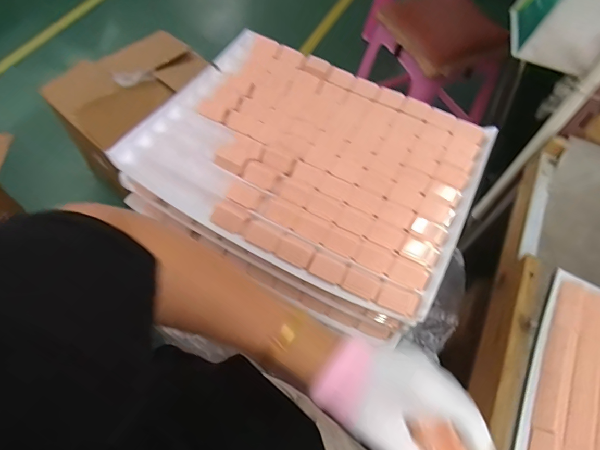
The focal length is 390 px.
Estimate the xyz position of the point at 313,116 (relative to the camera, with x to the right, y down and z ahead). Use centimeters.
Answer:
(1.7, -14.0, 51.0)

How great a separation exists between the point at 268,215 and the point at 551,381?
0.35m

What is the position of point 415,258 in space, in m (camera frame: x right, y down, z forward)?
(0.122, 0.035, 0.416)

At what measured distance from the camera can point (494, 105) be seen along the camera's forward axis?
55.62 inches

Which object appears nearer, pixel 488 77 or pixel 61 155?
pixel 488 77

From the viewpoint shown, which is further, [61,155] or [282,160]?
[61,155]

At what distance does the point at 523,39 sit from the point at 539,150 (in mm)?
180

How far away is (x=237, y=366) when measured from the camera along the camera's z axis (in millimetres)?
441

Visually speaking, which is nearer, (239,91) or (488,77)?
(239,91)

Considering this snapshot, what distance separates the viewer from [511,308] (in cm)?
46.7

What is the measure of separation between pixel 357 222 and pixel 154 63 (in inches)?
41.48

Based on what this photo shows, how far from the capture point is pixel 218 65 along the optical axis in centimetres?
56.4

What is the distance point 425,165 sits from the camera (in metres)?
0.47

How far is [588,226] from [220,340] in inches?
20.80

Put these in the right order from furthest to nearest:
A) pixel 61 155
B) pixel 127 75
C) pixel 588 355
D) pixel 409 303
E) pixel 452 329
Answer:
pixel 61 155
pixel 127 75
pixel 452 329
pixel 588 355
pixel 409 303

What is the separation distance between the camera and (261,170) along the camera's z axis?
1.499ft

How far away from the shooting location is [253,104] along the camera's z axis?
0.52m

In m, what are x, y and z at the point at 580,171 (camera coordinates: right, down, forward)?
(0.413, -0.079, 0.580)

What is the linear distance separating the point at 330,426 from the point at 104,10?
7.082 feet

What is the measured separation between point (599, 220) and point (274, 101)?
47.8 centimetres

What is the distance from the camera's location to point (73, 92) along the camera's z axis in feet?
3.47

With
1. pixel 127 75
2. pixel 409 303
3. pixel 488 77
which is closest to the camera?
pixel 409 303

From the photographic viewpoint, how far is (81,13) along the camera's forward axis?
1861 mm
